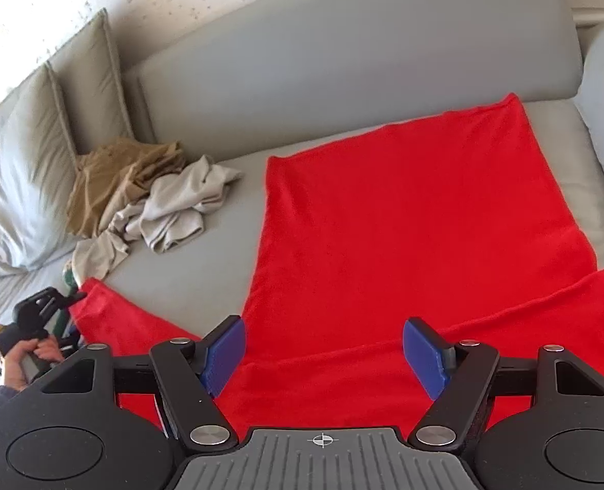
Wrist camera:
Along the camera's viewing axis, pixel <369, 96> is 59.6 cm out.
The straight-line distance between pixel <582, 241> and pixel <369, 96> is 41.8 cm.
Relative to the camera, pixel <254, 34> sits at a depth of 62.7 cm.
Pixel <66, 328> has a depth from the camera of 59.3 cm.
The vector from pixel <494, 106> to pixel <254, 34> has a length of 44.0 cm.
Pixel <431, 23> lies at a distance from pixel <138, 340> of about 62.7 cm.
